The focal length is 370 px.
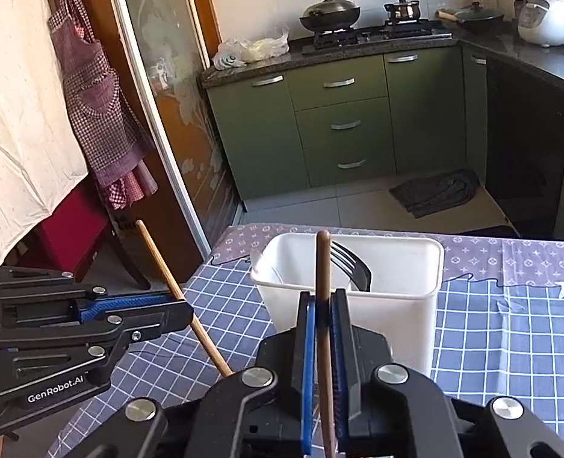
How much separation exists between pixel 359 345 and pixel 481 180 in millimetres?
1875

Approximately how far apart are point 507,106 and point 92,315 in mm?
1471

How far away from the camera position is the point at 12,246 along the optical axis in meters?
0.880

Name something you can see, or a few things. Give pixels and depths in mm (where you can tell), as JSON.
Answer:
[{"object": "dark fork", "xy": [354, 266], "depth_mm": 298}, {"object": "darker chopstick", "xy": [325, 360]}]

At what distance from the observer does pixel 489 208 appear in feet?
5.253

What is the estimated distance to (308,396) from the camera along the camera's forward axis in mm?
81

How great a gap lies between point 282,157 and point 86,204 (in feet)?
3.284

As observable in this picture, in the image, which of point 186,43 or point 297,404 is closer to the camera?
point 297,404

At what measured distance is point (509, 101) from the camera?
3.747 feet

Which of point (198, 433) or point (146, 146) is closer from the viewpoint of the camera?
point (198, 433)

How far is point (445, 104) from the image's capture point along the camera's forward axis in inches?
64.64

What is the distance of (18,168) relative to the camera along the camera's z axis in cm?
89.5

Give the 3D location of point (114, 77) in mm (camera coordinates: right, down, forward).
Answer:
(-597, -518, 1124)

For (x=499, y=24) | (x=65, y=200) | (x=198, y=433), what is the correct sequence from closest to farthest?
(x=198, y=433), (x=65, y=200), (x=499, y=24)

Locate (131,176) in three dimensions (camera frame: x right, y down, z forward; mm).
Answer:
(-598, -203, 1374)

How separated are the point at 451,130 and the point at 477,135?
0.175 meters

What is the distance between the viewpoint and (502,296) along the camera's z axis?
37.8 cm

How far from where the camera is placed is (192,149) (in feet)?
5.102
